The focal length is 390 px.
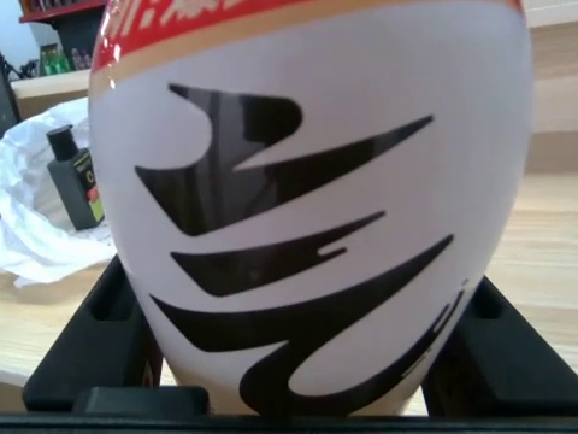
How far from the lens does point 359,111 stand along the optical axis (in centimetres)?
5.0

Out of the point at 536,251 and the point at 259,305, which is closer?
the point at 259,305

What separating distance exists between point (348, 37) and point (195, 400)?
0.06 m

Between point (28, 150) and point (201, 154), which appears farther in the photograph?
point (28, 150)

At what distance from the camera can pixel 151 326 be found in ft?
0.25

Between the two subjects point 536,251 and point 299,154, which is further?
point 536,251

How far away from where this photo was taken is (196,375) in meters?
0.07

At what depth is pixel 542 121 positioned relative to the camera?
0.58 meters

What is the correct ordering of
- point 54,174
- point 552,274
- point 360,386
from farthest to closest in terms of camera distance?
point 54,174
point 552,274
point 360,386

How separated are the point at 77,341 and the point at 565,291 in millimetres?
363

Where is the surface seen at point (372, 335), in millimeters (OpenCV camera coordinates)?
(13, 19, 66)

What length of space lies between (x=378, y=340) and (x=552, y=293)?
324mm

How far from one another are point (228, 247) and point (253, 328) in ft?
0.05

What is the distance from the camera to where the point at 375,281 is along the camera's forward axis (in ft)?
0.20

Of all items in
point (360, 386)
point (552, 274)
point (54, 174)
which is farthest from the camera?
point (54, 174)

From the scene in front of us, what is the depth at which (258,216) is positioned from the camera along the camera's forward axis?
5.4 centimetres

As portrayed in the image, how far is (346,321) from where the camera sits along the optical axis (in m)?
0.06

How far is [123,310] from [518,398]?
0.07 metres

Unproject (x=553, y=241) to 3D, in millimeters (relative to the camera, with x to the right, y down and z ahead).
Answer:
(239, 23, 380)

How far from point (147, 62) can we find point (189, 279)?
32 millimetres

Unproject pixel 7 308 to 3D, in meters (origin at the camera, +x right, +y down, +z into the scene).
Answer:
(-0.305, 0.099, 0.400)

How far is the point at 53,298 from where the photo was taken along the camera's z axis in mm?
403

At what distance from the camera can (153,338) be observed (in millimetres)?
82
